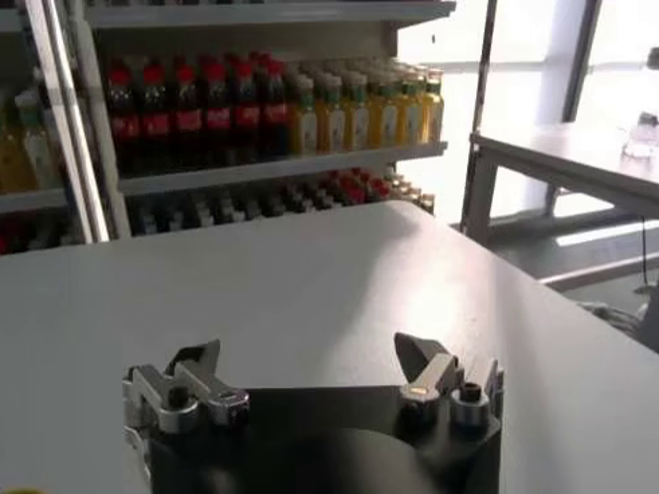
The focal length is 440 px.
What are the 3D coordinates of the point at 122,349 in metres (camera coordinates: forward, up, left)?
(0.341, -0.083, 0.166)

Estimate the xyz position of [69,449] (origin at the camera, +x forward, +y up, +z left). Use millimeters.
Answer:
(254, -123, 158)

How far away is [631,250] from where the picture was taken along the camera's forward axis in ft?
7.425

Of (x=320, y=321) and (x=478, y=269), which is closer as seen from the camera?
(x=320, y=321)

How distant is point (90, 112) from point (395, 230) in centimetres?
73.8

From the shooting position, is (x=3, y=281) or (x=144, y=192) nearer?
(x=3, y=281)

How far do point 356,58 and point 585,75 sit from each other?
1383mm

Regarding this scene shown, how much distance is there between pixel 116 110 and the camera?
0.949 m

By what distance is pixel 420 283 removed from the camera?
44.0cm

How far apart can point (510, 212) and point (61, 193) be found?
7.084 ft

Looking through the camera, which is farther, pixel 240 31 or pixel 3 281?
pixel 240 31

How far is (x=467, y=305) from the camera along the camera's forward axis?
0.406 m

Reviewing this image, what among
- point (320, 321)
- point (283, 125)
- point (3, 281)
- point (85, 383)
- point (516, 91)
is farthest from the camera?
point (516, 91)

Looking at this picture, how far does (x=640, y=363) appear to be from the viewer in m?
0.338

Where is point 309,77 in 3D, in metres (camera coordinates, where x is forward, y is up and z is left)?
(1.166, 0.450, 0.055)

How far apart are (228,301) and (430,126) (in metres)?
0.996

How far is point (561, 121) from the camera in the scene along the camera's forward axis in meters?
2.246

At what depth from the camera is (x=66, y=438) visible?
26.1 centimetres

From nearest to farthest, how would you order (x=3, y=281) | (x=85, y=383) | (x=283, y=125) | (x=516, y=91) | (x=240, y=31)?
(x=85, y=383), (x=3, y=281), (x=283, y=125), (x=240, y=31), (x=516, y=91)

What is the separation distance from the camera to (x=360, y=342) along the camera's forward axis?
0.354m

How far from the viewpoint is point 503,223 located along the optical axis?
2.387 metres

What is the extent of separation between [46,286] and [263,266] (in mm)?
223

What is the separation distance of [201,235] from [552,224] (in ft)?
7.853
